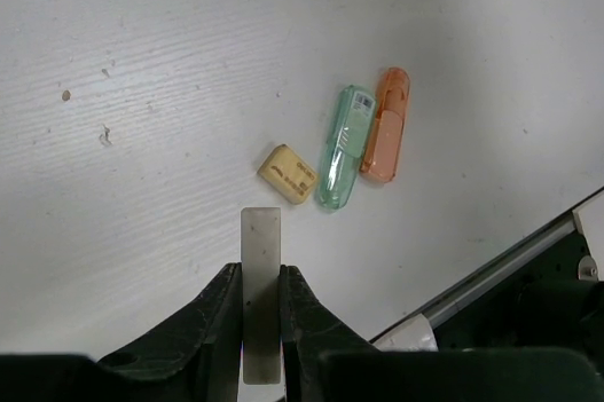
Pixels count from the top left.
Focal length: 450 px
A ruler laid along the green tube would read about 8.4 cm.
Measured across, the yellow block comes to 3.4 cm.
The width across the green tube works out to 2.5 cm.
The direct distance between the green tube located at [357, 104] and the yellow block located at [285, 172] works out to 7.2 cm.
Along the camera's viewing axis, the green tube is 29.7 cm out.
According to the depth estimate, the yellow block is 27.2 cm from the camera.
